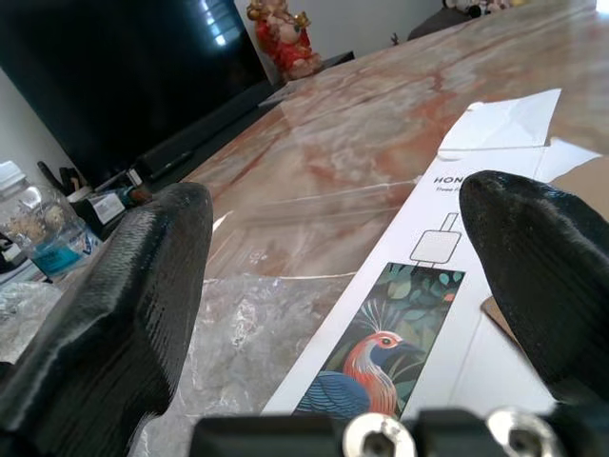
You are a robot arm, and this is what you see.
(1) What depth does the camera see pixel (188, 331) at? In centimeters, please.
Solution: 7.9 cm
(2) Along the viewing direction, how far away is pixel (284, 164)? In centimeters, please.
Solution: 44.7 cm
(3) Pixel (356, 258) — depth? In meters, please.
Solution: 0.226 m
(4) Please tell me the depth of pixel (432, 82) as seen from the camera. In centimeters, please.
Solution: 46.8 cm
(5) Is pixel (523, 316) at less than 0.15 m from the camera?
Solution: Yes
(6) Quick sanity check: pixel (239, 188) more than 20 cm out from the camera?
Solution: Yes
